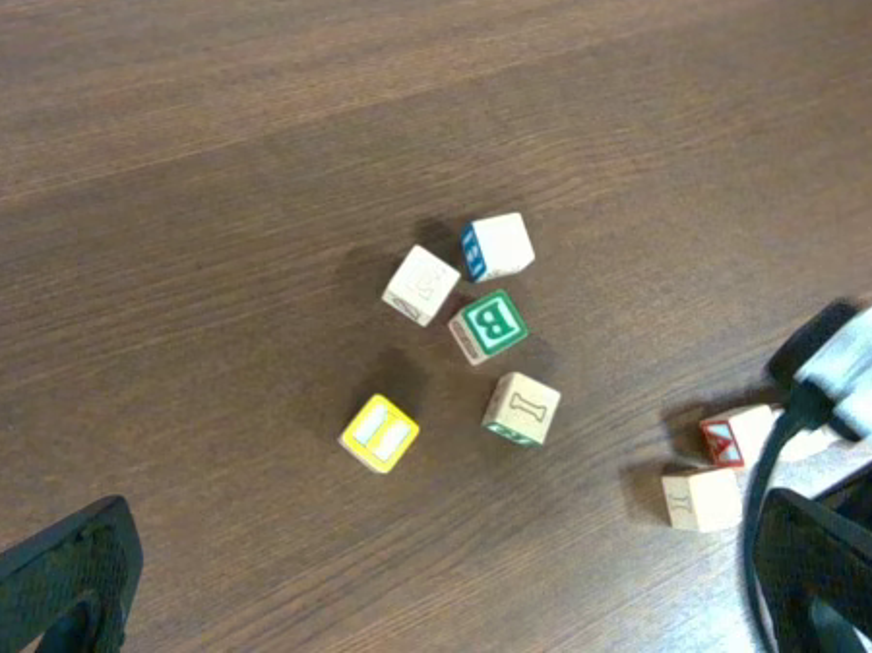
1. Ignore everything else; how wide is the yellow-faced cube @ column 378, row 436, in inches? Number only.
1.2
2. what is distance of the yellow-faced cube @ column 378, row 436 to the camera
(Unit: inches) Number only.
12.6
